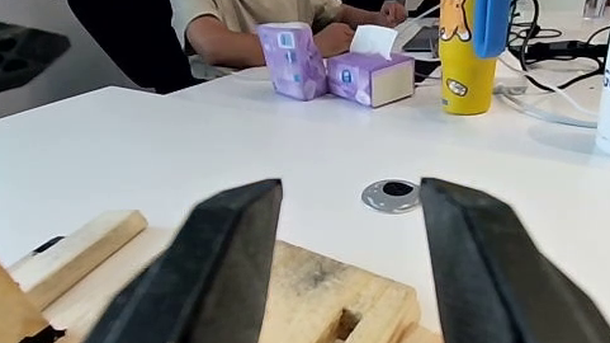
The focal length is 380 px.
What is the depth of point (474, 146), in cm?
44.4
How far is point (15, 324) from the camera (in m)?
0.197
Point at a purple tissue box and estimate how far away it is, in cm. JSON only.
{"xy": [296, 62], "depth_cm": 63.2}
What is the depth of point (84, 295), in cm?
27.7
